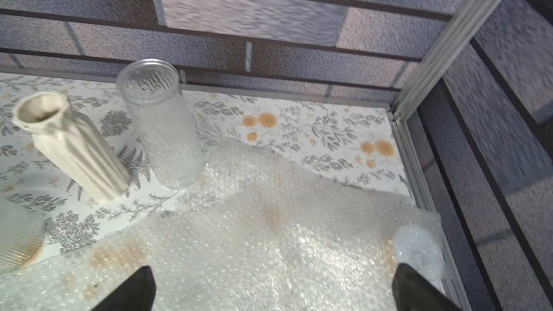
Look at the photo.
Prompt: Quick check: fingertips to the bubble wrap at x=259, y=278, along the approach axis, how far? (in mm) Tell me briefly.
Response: About 176 mm.

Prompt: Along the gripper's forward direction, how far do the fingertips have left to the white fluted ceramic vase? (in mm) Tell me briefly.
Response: Still 191 mm.

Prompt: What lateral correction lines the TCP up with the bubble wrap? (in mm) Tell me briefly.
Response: Probably 20 mm left.

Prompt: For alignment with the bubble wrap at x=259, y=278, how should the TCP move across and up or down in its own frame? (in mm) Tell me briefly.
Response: Move 20 mm left and 246 mm down.

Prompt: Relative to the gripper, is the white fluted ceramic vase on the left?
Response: Yes

